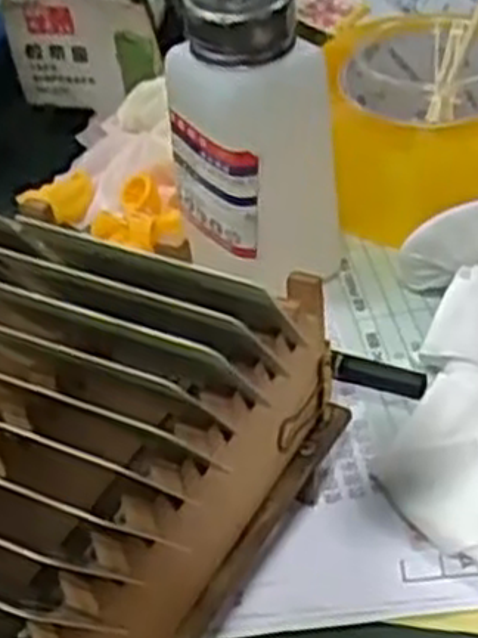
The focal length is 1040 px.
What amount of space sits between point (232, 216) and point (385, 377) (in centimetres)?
8.6

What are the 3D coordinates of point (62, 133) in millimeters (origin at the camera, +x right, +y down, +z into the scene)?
(-90, -94, 557)

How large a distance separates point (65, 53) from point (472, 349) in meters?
0.26

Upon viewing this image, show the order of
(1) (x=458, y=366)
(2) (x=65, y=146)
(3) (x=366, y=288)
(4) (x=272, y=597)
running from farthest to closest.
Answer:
(2) (x=65, y=146)
(3) (x=366, y=288)
(1) (x=458, y=366)
(4) (x=272, y=597)

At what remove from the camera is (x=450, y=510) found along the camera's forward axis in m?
0.35

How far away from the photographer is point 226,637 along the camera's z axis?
0.33 meters

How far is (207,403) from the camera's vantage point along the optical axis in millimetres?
302

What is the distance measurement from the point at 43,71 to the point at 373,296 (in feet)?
0.70

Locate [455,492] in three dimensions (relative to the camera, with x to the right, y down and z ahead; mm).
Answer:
(74, 59, 351)

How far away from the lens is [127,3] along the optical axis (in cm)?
50.4

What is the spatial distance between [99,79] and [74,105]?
2.2 cm

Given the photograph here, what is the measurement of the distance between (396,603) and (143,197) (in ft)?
0.78

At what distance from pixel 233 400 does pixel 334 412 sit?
73mm

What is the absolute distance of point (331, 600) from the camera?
0.33 meters

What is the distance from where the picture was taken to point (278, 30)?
0.38 m

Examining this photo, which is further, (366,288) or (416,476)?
(366,288)

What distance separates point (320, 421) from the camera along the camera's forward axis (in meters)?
0.36

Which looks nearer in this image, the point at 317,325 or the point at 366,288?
the point at 317,325

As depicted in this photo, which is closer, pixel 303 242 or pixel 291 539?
pixel 291 539

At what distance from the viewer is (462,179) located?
472 mm

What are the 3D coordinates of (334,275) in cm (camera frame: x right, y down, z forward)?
(4.2, -1.9, 46.1)

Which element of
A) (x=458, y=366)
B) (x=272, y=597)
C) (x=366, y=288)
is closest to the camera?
(x=272, y=597)

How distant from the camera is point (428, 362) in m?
0.40
